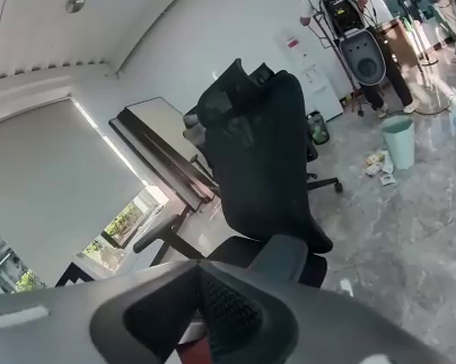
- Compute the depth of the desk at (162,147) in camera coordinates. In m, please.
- 2.195 meters
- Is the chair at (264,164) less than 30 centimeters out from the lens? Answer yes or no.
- No
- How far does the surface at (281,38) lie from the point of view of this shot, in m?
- 1.894 meters
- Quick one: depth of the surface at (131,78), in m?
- 2.539 meters
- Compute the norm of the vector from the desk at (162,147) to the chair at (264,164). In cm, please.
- 192.6 centimeters
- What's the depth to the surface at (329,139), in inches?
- 71.8 inches
